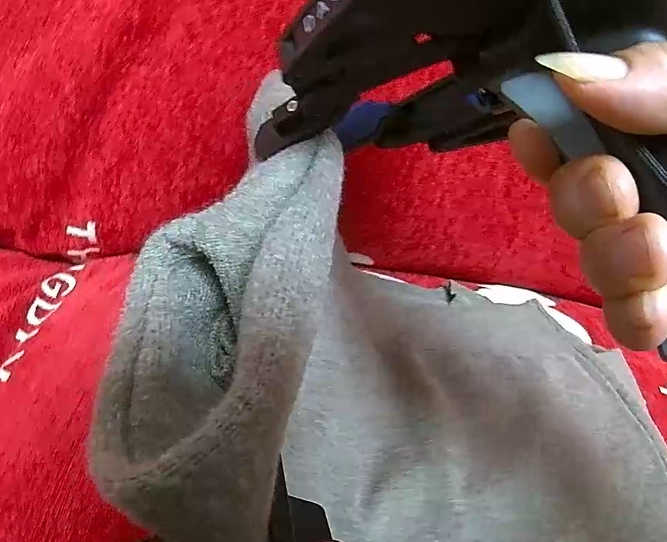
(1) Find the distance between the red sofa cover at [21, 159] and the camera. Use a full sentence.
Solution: The distance from the camera to the red sofa cover at [21, 159] comes out to 30.0 centimeters.
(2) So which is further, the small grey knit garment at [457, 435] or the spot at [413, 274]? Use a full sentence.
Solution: Between the spot at [413, 274] and the small grey knit garment at [457, 435], the one that lies farther from the camera is the spot at [413, 274].
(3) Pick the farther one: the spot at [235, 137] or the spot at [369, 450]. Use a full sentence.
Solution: Of the spot at [235, 137] and the spot at [369, 450], the one sitting further away is the spot at [235, 137].
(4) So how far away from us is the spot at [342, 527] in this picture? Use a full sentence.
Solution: Looking through the camera, the spot at [342, 527] is about 18.6 centimeters away.
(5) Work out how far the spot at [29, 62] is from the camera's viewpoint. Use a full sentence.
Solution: The spot at [29, 62] is at a depth of 28.2 centimeters.
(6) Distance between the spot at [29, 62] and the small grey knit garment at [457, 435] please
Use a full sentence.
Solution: The segment joining the spot at [29, 62] and the small grey knit garment at [457, 435] has a length of 42.2 centimeters.
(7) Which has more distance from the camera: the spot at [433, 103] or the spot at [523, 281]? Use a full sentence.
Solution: From the camera's viewpoint, the farther of the spot at [523, 281] and the spot at [433, 103] is the spot at [523, 281].
